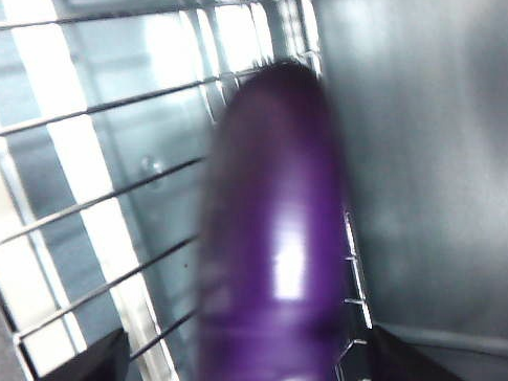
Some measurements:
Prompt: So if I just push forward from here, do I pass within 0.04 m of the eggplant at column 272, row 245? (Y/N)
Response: Y

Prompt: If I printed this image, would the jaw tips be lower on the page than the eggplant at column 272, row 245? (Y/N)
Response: Y

